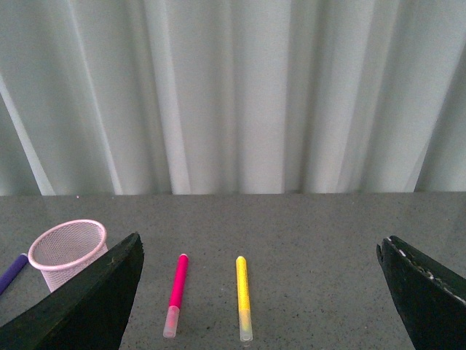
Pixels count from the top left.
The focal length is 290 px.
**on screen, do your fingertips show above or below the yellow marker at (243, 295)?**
In the picture, the fingertips are above the yellow marker at (243, 295).

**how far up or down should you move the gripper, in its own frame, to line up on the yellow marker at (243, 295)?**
In the gripper's own frame, the vertical correction needed to align with the yellow marker at (243, 295) is 0.268 meters down.

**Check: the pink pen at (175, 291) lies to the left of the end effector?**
Yes.

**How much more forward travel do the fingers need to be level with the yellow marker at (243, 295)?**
The forward distance from the fingertips along the tool axis to the yellow marker at (243, 295) is 0.187 meters.

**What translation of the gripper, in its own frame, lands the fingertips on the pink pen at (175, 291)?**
In the end effector's own frame, reaching the pink pen at (175, 291) takes a move of 0.089 meters left, 0.268 meters down and 0.194 meters forward.

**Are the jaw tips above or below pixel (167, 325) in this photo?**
The jaw tips appear above pixel (167, 325) in the photo.

